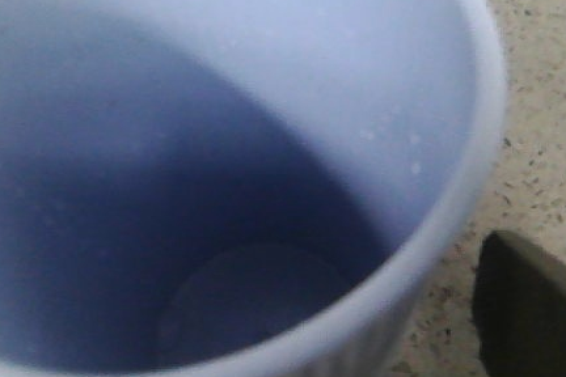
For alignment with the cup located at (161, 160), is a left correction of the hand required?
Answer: Yes
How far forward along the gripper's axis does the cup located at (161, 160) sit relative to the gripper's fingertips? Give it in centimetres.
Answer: 3cm
